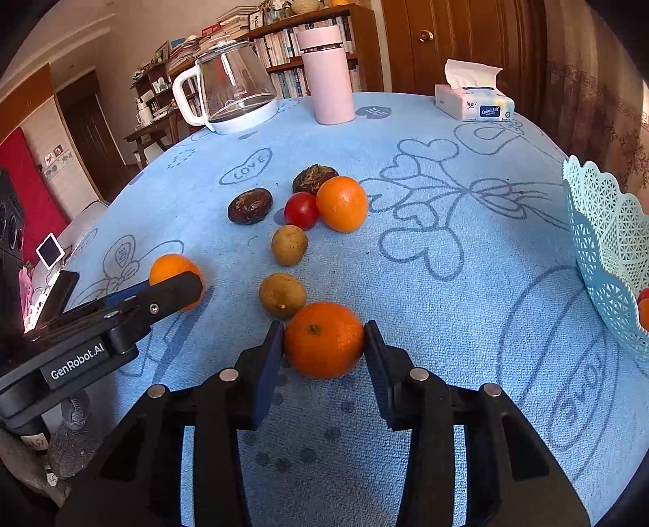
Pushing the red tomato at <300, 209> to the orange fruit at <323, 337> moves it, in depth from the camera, closer
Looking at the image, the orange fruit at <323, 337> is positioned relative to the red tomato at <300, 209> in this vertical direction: down.
